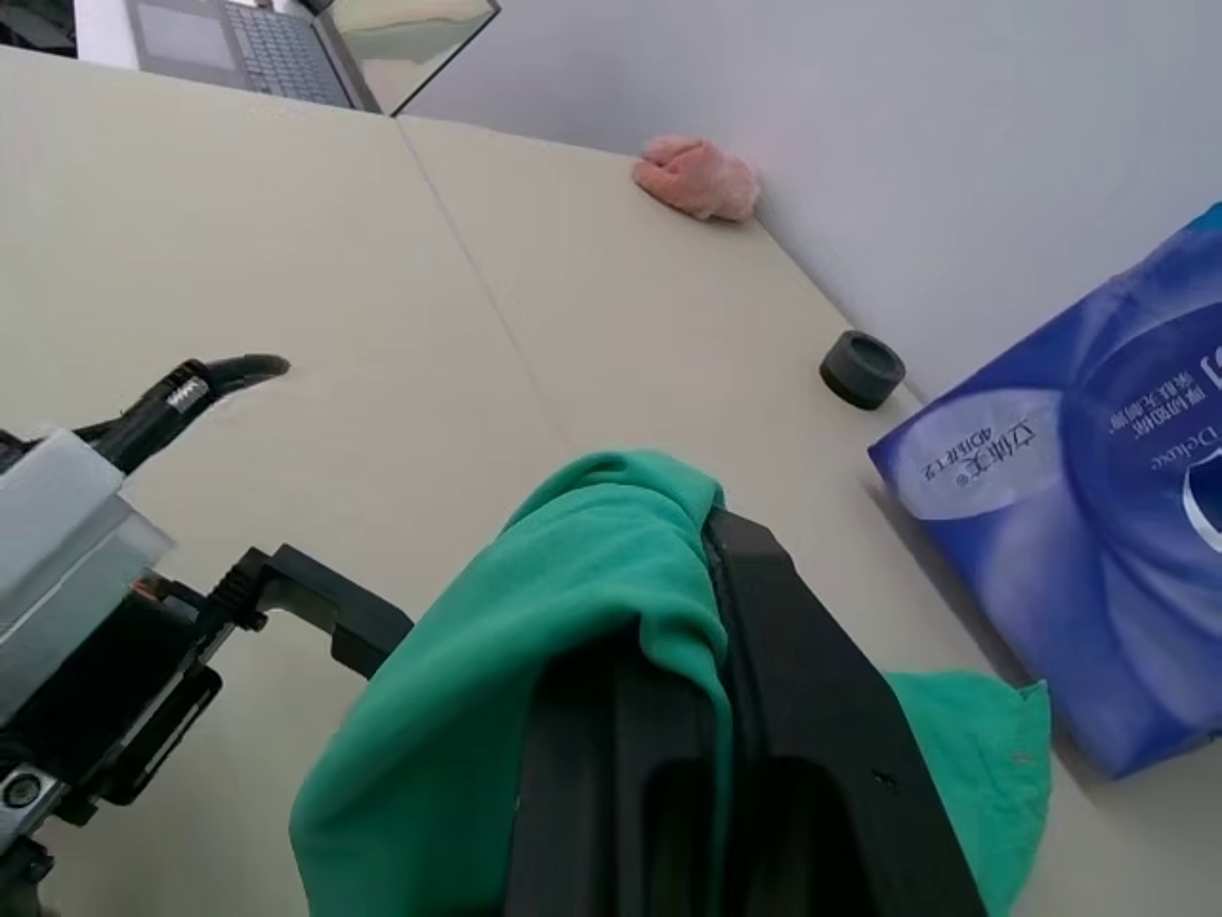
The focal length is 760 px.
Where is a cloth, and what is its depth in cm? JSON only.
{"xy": [684, 172], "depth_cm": 74.0}
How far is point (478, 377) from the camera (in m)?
0.469
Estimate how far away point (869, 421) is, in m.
0.624
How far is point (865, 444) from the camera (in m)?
0.599
